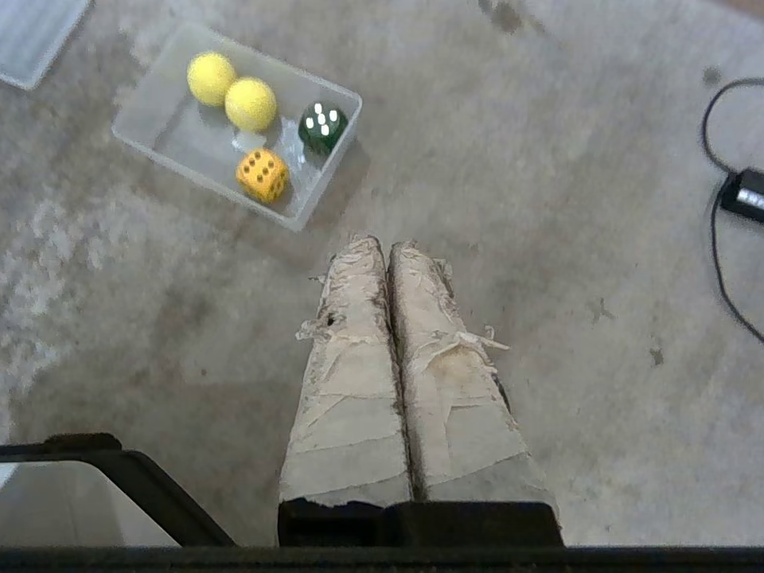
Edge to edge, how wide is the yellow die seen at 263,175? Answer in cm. approx. 6.7cm
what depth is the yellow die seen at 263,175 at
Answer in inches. approx. 25.0in
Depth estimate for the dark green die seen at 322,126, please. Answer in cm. approx. 64.0cm
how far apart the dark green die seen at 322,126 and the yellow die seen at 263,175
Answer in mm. approx. 96mm
